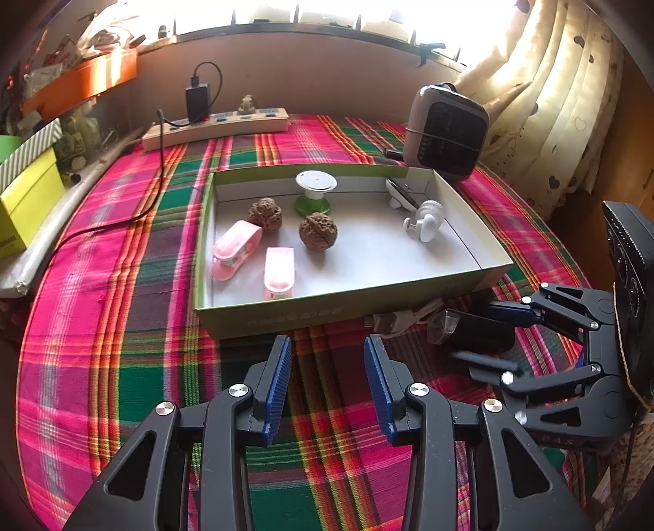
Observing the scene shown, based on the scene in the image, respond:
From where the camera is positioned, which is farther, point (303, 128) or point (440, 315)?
point (303, 128)

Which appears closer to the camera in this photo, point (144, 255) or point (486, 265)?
point (144, 255)

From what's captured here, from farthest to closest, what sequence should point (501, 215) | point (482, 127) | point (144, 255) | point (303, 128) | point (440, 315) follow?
1. point (303, 128)
2. point (501, 215)
3. point (482, 127)
4. point (144, 255)
5. point (440, 315)

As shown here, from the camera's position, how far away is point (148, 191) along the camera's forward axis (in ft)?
0.744

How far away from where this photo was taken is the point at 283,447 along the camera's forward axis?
0.110m

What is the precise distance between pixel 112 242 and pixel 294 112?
0.486m

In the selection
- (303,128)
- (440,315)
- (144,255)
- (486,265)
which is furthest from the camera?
(303,128)

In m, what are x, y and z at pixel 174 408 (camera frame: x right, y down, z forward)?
(-0.050, 0.043, 0.063)

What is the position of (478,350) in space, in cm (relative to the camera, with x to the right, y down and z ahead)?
(10.6, 5.0, 14.7)

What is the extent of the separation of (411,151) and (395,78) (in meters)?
0.340

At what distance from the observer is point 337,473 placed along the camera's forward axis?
0.339 feet

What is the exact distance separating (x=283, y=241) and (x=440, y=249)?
14.3 cm

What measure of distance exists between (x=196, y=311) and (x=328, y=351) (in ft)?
0.262

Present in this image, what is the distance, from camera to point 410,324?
0.497ft

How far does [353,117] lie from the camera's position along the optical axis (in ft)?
1.689

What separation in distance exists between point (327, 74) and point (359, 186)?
403 millimetres

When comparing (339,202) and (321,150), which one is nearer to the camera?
(339,202)

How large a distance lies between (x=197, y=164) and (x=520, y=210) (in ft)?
1.692

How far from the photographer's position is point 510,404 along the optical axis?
0.309ft

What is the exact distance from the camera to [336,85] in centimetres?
45.2

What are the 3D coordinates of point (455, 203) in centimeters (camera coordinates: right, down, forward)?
(13.6, -7.8, 23.2)

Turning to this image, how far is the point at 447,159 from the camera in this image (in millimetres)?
293

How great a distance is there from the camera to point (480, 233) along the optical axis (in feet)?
0.678
